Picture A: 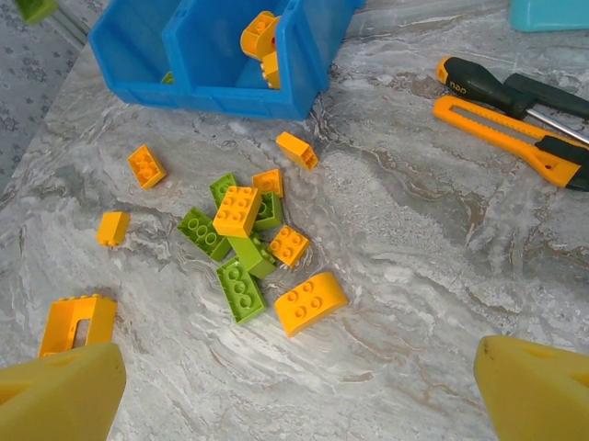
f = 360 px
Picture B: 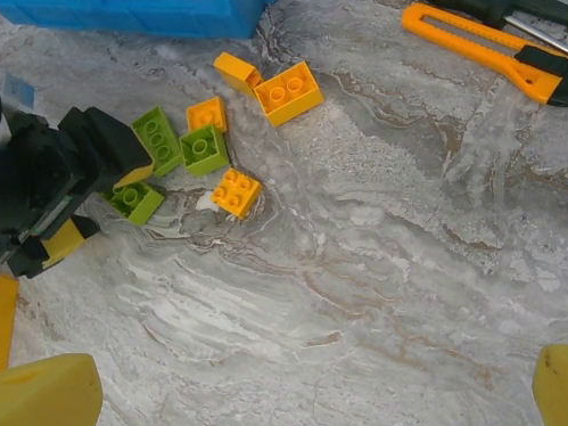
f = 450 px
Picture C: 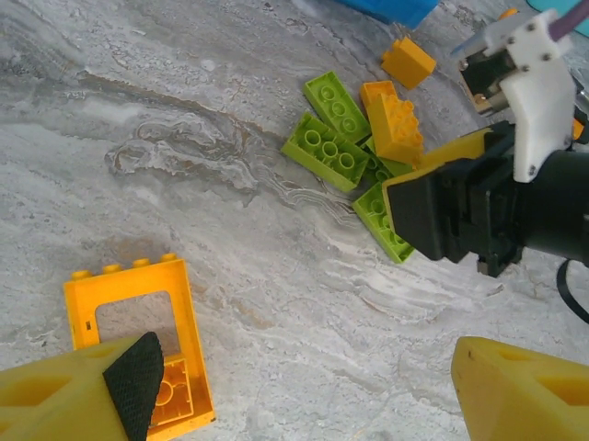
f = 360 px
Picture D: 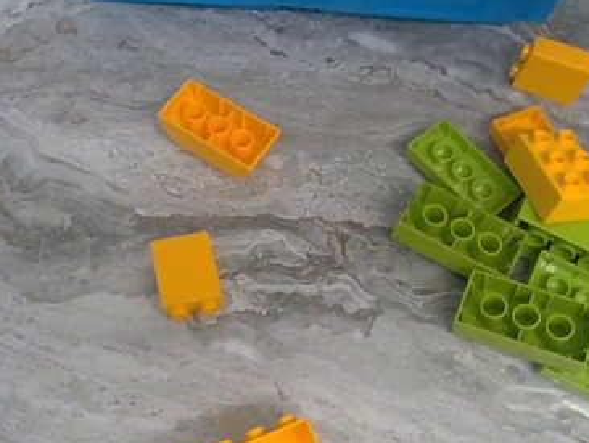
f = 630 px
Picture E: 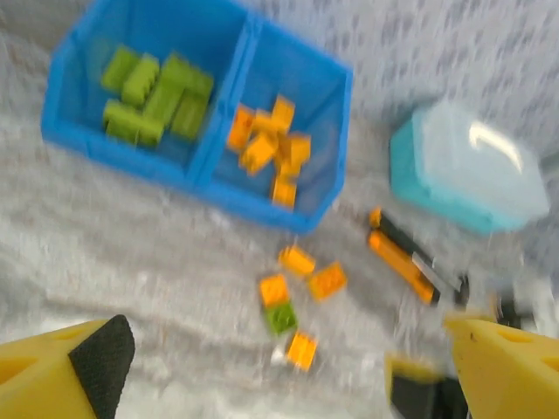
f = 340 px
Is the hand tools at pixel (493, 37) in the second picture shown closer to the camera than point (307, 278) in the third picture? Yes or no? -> No
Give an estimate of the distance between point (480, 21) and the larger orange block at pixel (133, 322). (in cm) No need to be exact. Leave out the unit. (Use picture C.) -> 47
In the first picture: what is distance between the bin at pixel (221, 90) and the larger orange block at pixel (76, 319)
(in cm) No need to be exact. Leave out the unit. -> 32
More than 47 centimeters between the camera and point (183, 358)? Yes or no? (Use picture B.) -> No
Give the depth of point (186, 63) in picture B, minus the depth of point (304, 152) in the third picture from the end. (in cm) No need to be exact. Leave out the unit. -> 16
